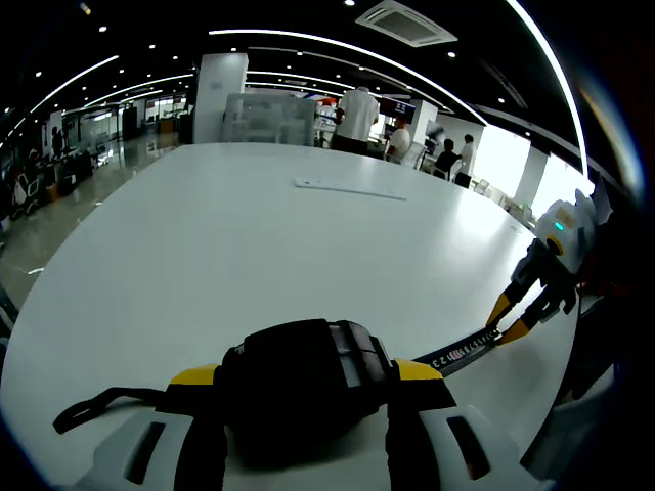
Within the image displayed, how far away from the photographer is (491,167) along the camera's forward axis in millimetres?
3988

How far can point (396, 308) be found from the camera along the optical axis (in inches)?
8.06

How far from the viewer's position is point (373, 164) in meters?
0.734

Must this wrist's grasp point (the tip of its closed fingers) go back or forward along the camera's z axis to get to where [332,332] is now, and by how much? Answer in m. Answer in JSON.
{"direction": "back", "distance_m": 0.033}

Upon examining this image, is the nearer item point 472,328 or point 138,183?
point 472,328

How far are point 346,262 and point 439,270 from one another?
0.457ft

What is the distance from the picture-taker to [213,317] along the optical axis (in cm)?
16.3

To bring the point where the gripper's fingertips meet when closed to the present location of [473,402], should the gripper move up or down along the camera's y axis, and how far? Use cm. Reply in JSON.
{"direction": "down", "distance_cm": 7.3}

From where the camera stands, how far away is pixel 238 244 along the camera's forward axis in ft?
0.795

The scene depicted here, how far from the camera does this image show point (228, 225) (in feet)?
0.887

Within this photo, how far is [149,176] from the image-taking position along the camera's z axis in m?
0.391

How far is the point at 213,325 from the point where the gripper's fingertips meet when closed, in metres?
0.098

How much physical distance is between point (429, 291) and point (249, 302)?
201 millimetres

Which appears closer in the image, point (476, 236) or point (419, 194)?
point (476, 236)

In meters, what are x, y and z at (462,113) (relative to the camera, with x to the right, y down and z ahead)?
(4.346, -4.340, 4.303)

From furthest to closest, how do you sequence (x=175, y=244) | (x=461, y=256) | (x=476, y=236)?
(x=476, y=236)
(x=461, y=256)
(x=175, y=244)

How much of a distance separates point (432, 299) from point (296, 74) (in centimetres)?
708.3

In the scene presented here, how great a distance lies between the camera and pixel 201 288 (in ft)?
0.600

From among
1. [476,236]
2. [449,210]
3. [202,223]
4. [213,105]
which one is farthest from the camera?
[213,105]

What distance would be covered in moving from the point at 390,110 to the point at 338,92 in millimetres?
1854

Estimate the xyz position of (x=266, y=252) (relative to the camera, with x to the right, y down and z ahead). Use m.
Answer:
(-0.057, -0.006, 0.240)

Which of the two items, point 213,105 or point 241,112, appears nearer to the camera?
point 241,112

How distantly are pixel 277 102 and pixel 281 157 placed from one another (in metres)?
0.575

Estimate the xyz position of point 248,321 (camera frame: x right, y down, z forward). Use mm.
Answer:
(-57, 53, 168)

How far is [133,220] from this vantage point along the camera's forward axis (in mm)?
245

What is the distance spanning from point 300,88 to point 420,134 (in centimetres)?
387.5

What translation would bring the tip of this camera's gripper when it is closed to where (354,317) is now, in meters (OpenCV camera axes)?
(0.030, -0.004, 0.074)
